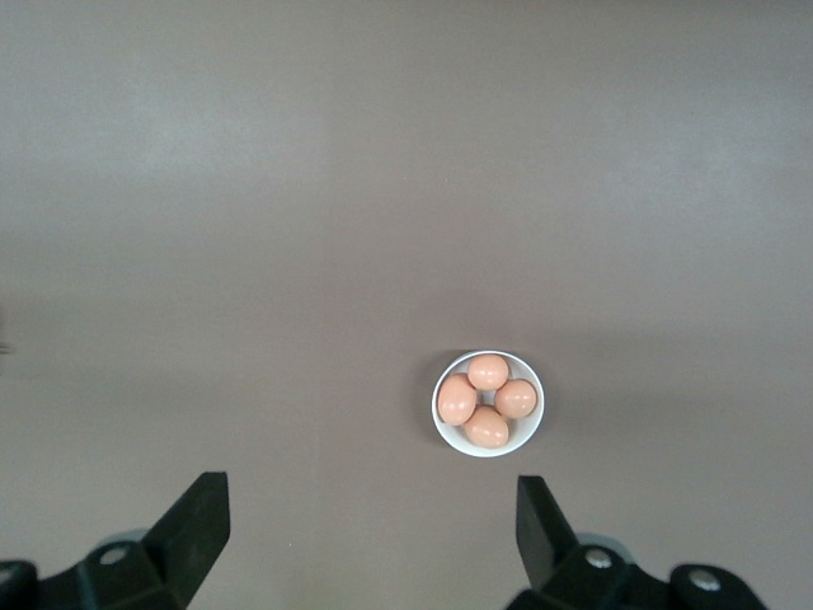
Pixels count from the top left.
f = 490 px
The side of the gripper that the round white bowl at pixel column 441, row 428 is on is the right.
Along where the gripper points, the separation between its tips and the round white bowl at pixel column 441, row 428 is fourteen inches.
